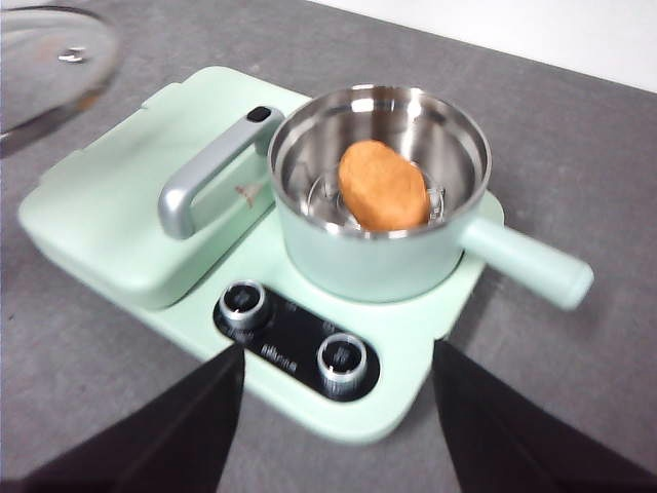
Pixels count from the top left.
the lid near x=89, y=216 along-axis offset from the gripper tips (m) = 0.250
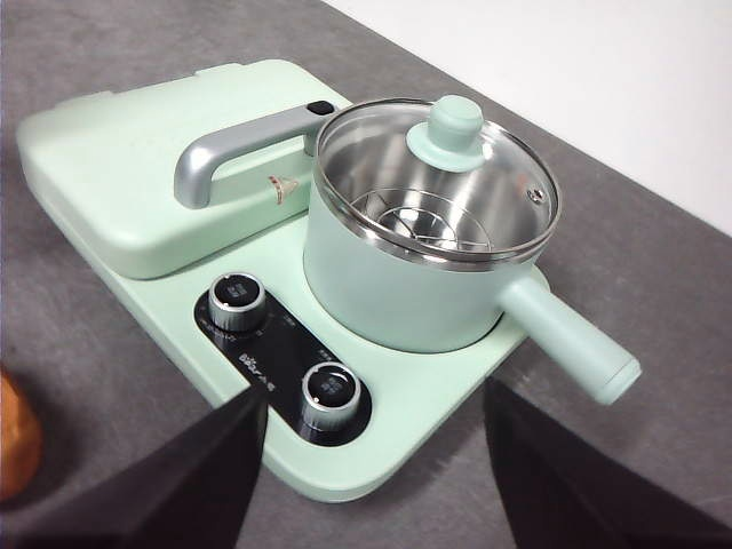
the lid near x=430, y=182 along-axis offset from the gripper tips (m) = 0.244
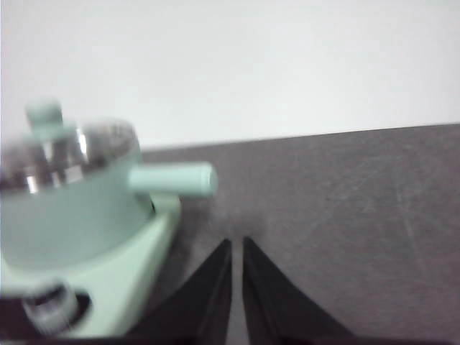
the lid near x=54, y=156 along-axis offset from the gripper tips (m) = 0.203
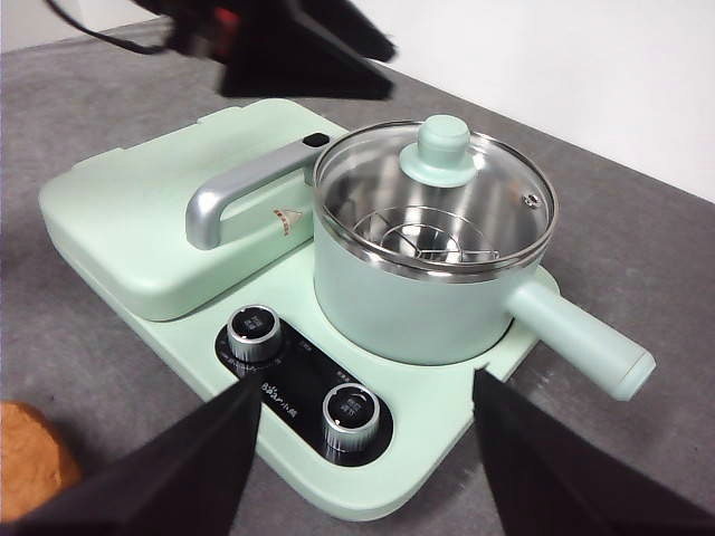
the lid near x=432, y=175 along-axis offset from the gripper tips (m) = 0.198
